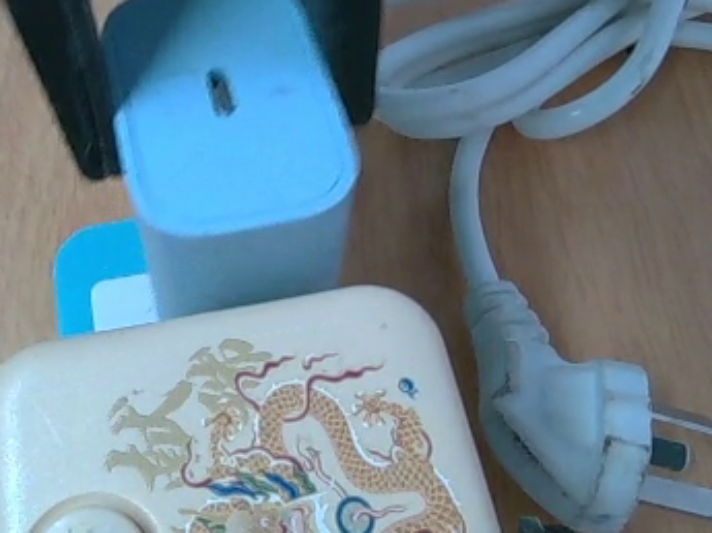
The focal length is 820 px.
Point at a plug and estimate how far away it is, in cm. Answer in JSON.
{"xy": [570, 428], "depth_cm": 15.3}
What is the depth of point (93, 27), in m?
0.096
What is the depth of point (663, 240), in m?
0.204
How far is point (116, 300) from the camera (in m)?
0.165
